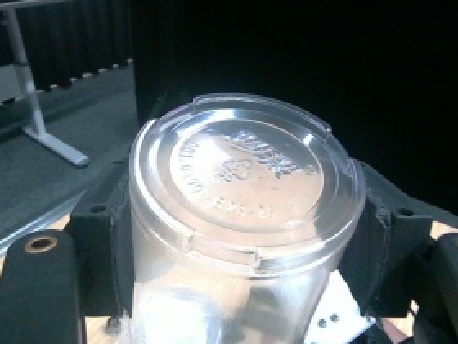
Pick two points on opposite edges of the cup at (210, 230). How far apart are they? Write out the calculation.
True size ≈ 4.7 cm
Endpoints: (133, 226), (348, 238)
Apparent size = sqrt((348 - 133)^2 + (238 - 226)^2) = 215 px
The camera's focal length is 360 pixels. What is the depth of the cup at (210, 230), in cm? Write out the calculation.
Distance = focal length * true size / apparent size = 360 * 4.7 / 215 = 7.9 cm
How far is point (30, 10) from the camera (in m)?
1.927
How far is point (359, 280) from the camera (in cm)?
8.5
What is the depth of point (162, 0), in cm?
134.2
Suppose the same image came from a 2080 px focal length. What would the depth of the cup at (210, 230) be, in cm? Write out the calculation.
Distance = focal length * true size / apparent size = 2080 * 4.7 / 215 = 45.5 cm
